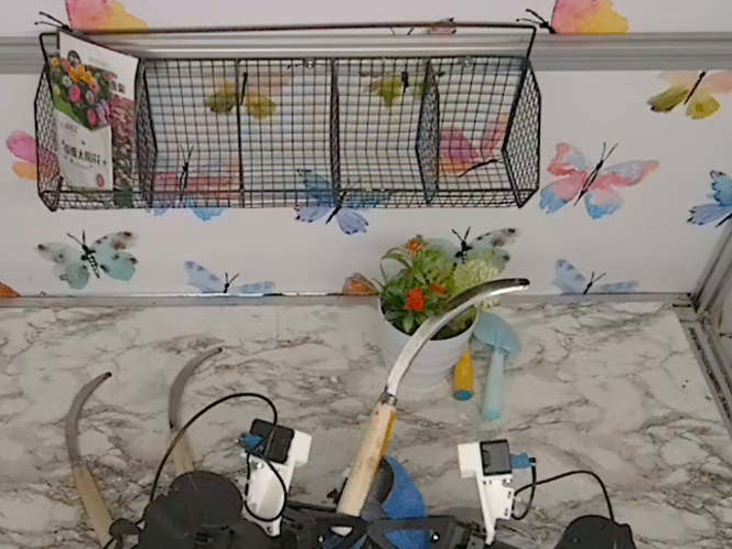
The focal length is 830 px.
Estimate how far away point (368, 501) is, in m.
0.756
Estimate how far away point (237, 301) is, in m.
1.263
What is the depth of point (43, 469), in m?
1.053
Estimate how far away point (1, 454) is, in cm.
106.2
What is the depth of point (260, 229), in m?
1.190
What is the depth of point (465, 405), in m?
1.111
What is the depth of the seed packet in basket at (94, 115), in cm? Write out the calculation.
Physical span ≈ 15.5 cm
Opposite edges: (94, 41), (94, 189)
Apparent span = 189 - 41 = 148 px
Distance = focal length × physical span / apparent span = 830 × 15.5 / 148 = 86.9 cm
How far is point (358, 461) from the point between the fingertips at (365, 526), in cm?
6.0
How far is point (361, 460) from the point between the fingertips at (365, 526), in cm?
6.1
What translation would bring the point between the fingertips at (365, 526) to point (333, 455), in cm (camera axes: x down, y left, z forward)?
-6.5, 2.9, 0.5
